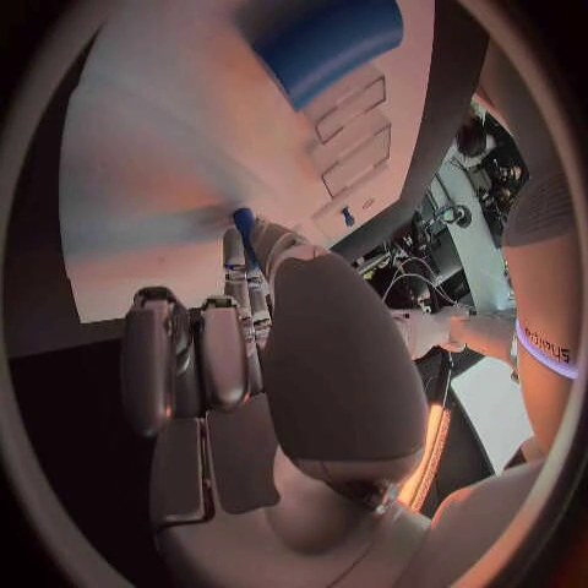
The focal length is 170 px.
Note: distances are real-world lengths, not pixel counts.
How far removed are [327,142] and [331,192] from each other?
0.04 m

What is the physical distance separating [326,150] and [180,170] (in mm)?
99

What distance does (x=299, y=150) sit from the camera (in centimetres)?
10.5

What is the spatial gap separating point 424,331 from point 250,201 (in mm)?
457

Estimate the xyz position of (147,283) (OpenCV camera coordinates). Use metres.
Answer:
(-0.145, -0.008, 0.130)

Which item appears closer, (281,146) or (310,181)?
(281,146)

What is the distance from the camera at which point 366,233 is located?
0.39 meters

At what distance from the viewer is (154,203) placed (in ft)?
0.26

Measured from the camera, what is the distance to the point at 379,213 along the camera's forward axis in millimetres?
303

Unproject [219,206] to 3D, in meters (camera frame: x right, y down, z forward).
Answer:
(-0.055, -0.054, 0.114)

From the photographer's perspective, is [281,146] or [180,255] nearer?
[281,146]

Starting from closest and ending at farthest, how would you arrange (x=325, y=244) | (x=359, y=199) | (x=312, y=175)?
(x=312, y=175) → (x=359, y=199) → (x=325, y=244)

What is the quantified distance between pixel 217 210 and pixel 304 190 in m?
0.08

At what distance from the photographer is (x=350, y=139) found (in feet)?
0.32

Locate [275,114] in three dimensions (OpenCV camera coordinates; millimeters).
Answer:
(-9, -85, 75)

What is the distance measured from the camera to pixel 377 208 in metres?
0.27

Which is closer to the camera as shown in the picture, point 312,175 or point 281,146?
point 281,146

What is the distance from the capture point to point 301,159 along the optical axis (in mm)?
114

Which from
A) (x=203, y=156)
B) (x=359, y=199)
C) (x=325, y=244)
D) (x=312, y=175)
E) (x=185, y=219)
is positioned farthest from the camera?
(x=325, y=244)

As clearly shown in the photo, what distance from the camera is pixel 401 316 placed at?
35.3 cm

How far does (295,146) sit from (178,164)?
0.261 feet

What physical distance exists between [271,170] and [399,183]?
24.1 cm

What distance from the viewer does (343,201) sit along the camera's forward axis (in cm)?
18.9
